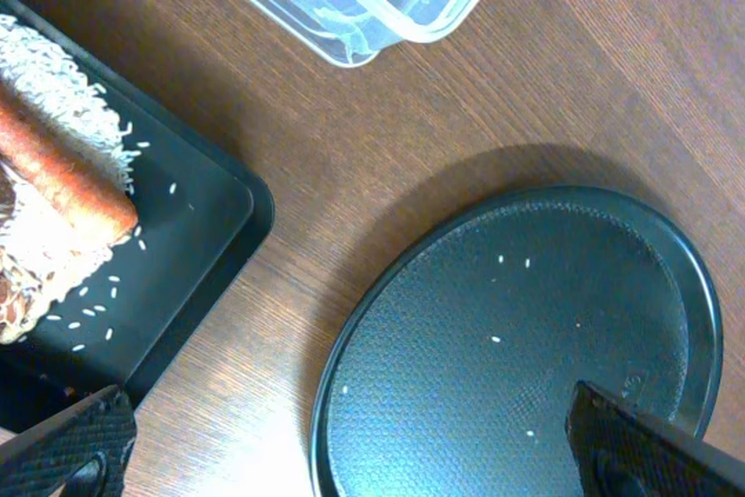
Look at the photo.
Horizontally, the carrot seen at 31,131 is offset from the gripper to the left.
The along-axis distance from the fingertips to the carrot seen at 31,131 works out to 6.0 in.
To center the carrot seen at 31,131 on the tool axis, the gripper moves 6.3 in to the left and 1.1 in up.
